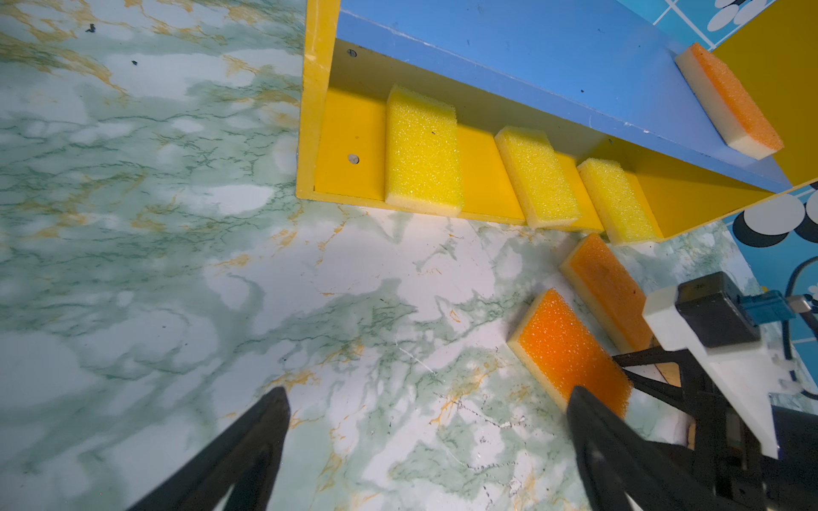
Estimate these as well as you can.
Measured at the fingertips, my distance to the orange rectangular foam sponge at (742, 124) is 0.38 m.
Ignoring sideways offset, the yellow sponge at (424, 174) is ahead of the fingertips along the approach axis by 0.19 m.
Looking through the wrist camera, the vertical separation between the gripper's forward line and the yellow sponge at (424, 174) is 0.02 m up.
